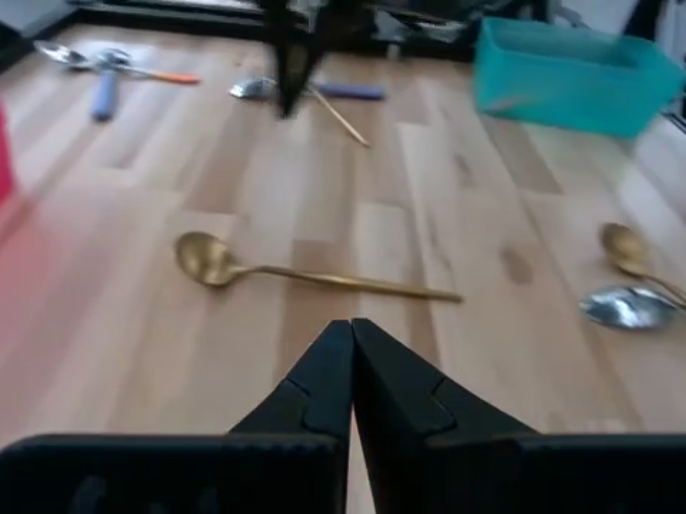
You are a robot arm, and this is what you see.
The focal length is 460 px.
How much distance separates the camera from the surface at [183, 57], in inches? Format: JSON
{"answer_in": 20.6}
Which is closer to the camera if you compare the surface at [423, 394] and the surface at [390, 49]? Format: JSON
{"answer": "surface at [423, 394]"}
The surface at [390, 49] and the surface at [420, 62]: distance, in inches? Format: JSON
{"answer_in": 1.6}
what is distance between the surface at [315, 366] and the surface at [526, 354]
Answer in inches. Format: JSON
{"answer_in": 8.4}
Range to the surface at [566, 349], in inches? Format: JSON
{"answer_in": 10.5}
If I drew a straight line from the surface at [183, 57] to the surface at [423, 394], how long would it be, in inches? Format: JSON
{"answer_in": 21.8}
